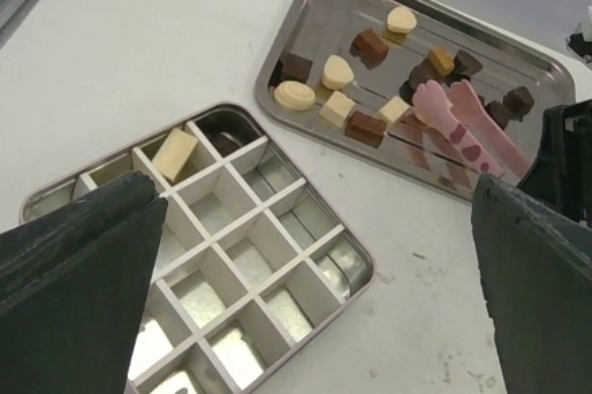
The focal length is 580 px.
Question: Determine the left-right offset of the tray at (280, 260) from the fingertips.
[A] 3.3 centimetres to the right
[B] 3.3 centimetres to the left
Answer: [B]

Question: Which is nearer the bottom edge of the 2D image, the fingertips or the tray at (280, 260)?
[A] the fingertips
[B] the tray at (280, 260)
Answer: [B]

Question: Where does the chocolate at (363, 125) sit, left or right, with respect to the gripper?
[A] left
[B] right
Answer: [B]

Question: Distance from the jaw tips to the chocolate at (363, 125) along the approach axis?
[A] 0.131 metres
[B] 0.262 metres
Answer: [B]

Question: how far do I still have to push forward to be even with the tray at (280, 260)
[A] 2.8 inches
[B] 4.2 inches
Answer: [B]

